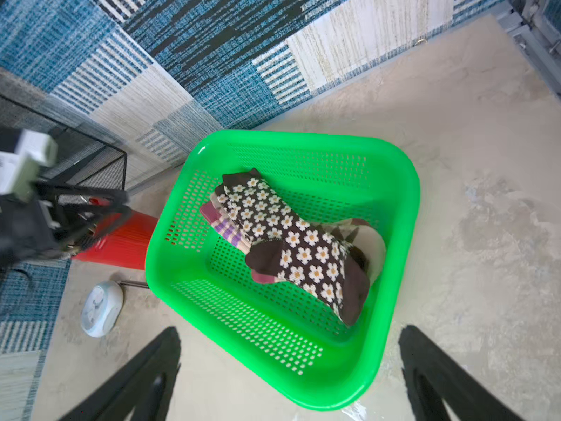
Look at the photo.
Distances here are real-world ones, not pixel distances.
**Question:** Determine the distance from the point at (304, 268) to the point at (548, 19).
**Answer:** Looks like 458 mm.

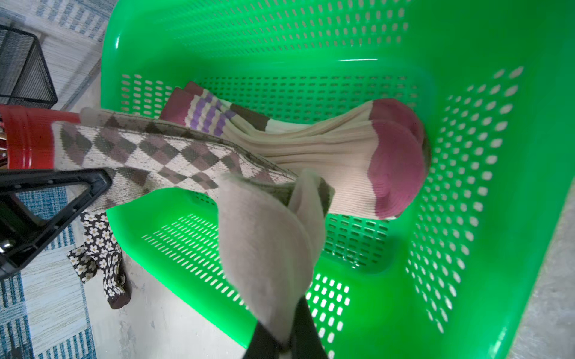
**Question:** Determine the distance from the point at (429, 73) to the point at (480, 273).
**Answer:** Looks like 142 mm.

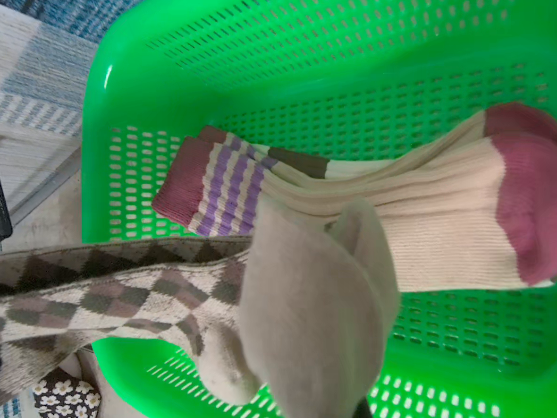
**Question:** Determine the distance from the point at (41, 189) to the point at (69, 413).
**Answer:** Looks like 352 mm.

